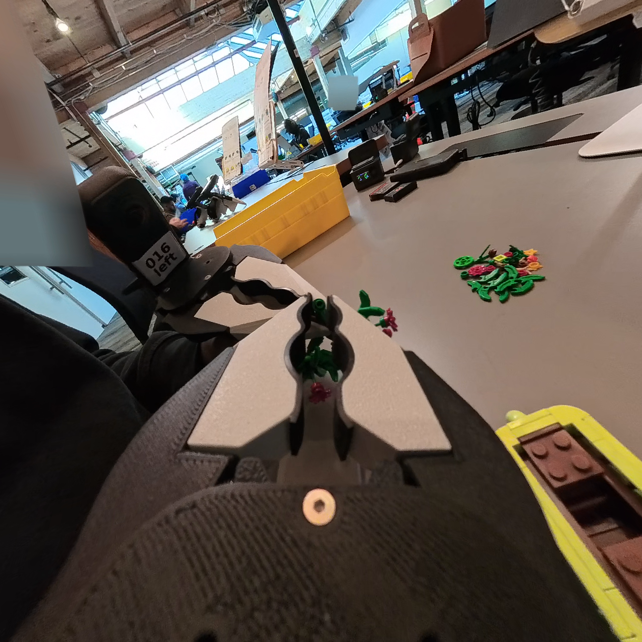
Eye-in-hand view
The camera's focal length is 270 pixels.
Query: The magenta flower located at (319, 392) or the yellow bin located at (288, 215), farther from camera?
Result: The yellow bin.
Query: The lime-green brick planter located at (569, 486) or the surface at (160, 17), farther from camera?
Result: The surface at (160, 17).
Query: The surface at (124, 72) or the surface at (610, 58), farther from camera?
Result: The surface at (124, 72).
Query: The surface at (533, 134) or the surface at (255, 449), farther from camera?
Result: The surface at (533, 134).
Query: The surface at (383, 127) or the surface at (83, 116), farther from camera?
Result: The surface at (83, 116).
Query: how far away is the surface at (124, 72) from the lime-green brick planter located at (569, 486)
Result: 710.1 cm.
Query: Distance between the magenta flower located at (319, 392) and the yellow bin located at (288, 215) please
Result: 45.0 cm.
